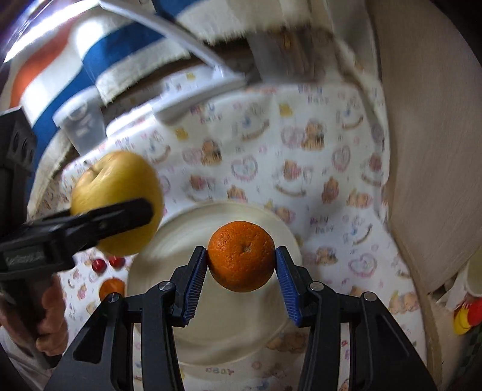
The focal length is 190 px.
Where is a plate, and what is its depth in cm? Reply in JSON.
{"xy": [231, 325], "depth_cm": 14.3}
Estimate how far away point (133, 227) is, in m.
0.100
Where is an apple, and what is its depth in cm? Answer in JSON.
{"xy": [121, 177], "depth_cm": 10.4}
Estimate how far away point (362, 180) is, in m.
0.218
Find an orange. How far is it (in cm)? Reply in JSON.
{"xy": [241, 258], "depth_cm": 10.7}
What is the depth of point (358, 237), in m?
0.202
